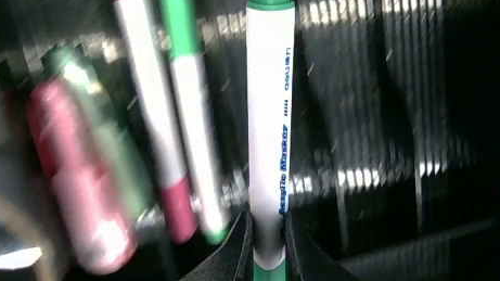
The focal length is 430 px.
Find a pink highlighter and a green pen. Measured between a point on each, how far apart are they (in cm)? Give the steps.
Pink highlighter: pixel (103, 239), depth ≈ 18.5 cm
Green pen: pixel (64, 62), depth ≈ 17.9 cm
Gap across the image ≈ 7.7 cm
Depth gap = 18.5 − 17.9 = 0.6 cm
Straight-line distance = √(gap across the image² + depth gap²) = √(7.7² + 0.6²) = 7.7 cm
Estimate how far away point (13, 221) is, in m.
0.16
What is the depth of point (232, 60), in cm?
20.4
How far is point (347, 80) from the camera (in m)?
0.22
